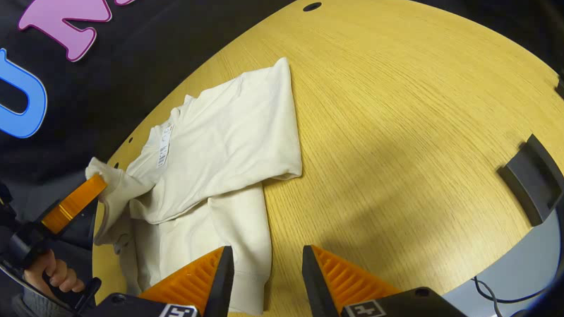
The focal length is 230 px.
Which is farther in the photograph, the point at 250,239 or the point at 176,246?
the point at 176,246

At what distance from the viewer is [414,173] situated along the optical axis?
0.618ft

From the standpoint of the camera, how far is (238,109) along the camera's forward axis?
1.164ft

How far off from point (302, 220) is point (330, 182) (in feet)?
0.176

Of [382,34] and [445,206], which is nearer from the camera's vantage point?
[445,206]

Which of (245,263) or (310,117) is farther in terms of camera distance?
(310,117)

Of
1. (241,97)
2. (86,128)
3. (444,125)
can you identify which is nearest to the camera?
(444,125)

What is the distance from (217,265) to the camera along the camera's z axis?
0.118 m

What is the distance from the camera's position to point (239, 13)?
53.5 centimetres

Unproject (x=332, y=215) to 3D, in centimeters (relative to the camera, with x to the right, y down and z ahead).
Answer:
(5.0, 6.4, 21.4)

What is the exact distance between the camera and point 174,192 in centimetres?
35.0

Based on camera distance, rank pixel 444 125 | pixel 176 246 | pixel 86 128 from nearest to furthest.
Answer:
pixel 444 125 → pixel 176 246 → pixel 86 128

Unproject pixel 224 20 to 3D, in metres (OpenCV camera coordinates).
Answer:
(-0.159, -0.464, 0.536)

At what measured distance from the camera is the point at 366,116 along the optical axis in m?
0.248

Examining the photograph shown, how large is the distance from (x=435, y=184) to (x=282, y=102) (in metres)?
0.216

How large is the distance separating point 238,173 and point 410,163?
7.33 inches

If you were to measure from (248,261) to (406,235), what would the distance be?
0.153m

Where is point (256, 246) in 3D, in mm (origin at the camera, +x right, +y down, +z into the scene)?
(-25, 104, 219)

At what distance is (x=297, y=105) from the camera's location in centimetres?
32.0

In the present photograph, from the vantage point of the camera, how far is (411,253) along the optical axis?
0.155 m

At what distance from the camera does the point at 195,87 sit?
0.569m

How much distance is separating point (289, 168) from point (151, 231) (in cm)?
30.2

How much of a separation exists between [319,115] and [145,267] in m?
0.410
